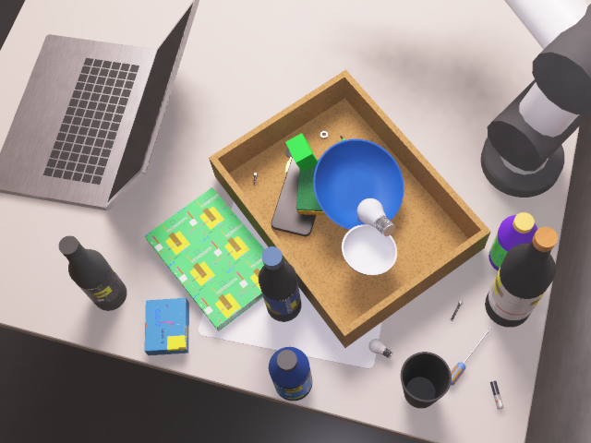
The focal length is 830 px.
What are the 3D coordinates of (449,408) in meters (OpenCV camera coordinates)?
(0.247, 0.300, 1.324)

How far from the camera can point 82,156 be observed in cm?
153.9

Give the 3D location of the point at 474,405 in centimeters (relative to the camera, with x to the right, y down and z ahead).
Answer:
(28.7, 29.5, 132.3)

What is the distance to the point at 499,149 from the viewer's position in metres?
1.39

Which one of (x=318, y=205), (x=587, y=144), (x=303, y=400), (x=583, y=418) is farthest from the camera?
(x=587, y=144)

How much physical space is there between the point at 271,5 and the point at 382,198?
0.50 meters

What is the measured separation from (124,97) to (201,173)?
22.7 centimetres

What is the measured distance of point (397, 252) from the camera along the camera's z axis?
1.43 metres

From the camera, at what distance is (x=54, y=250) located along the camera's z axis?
1479mm

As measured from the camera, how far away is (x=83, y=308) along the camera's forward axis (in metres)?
1.43

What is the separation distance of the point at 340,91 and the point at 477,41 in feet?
0.98

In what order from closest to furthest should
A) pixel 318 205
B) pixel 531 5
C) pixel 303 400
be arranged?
pixel 531 5 < pixel 303 400 < pixel 318 205

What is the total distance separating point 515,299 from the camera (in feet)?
4.08

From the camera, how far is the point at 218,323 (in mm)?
1380

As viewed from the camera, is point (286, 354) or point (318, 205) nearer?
point (286, 354)

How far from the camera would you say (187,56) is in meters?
1.63

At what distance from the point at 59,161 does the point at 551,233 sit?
2.960ft

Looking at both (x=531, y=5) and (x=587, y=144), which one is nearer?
(x=531, y=5)

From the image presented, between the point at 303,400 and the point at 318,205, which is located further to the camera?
the point at 318,205

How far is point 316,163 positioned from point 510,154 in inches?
12.98

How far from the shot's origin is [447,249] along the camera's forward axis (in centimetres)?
142.7

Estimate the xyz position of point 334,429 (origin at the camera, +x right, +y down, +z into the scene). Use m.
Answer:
(0.106, 0.564, 2.236)

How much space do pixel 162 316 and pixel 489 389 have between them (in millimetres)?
552
